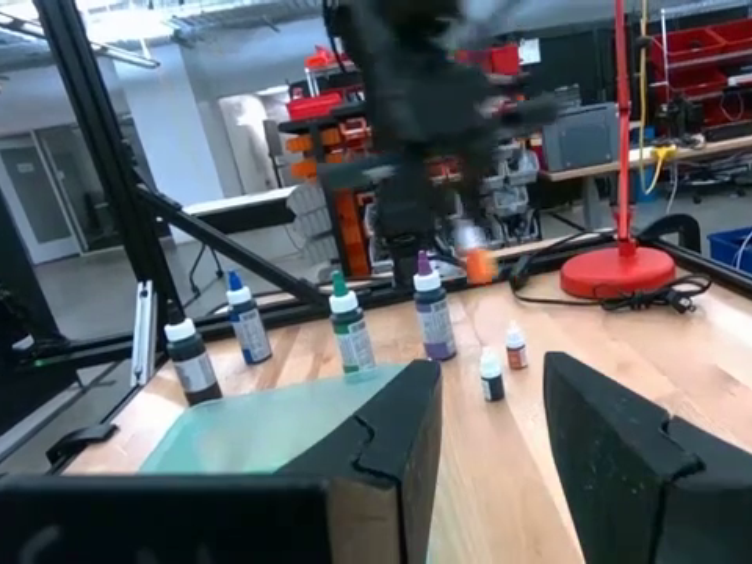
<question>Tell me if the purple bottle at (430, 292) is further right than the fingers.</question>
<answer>no</answer>
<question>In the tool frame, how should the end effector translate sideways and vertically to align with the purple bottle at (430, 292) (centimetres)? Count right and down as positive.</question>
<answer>(-2.7, 13.9)</answer>
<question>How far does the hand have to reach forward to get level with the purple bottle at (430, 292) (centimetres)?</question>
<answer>40.1</answer>
